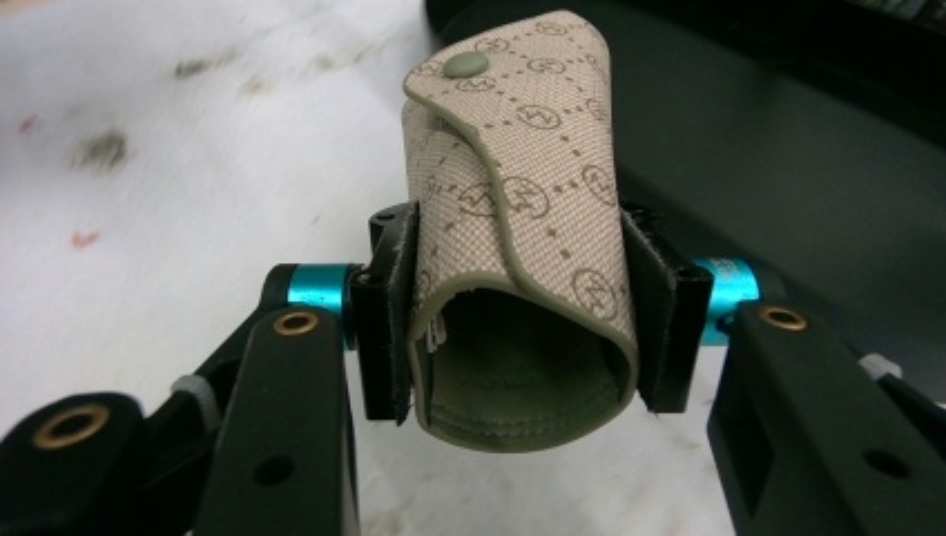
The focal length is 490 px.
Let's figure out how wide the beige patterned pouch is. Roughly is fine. 0.04 m.
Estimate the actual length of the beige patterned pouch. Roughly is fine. 0.10 m.
